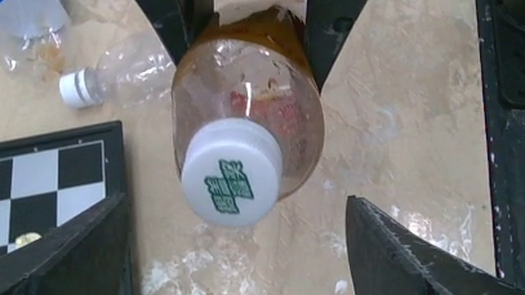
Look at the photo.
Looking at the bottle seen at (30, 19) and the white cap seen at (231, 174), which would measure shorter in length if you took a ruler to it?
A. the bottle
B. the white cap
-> B
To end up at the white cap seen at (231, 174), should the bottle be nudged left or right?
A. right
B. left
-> A
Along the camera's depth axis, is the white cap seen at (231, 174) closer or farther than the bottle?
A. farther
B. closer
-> B
